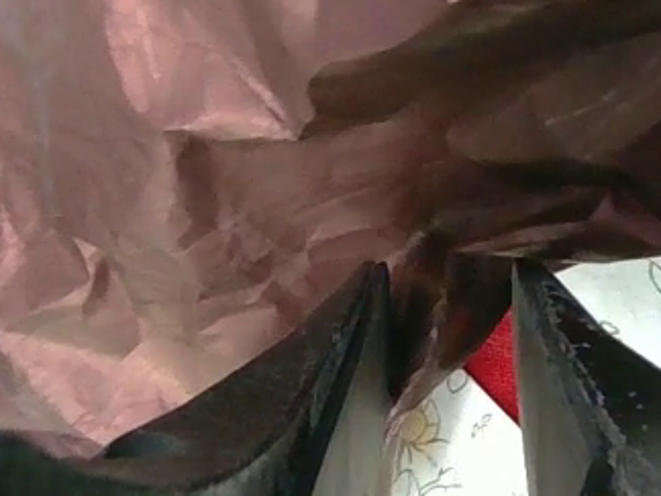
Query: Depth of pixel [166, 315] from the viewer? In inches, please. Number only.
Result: 6.8
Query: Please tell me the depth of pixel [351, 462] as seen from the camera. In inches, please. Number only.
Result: 4.0
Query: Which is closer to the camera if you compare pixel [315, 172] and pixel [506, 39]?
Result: pixel [506, 39]
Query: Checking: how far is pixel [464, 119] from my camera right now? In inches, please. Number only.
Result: 5.0
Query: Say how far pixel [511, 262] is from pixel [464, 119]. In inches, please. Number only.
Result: 1.1
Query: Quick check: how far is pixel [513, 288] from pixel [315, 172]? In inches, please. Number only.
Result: 1.4
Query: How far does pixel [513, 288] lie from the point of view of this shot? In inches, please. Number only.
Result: 5.5
